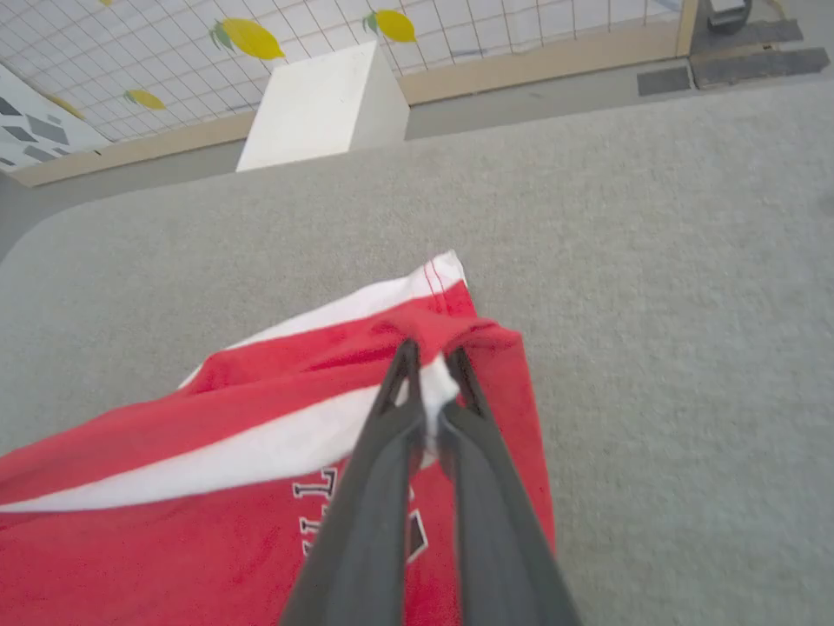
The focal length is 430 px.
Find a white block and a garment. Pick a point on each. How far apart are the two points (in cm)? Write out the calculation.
White block: pixel (334, 109), depth ~ 62.6 cm
Garment: pixel (149, 516), depth ~ 19.5 cm
Gap in the image plane ~ 39.1 cm
Depth gap = 62.6 - 19.5 = 43.1 cm
Distance = sqrt(gap in the image plane**2 + depth gap**2) = sqrt(39.1**2 + 43.1**2) = 58.2 cm
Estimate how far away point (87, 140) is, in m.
0.988
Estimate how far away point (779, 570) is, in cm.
12.9
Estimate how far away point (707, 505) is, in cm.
14.2
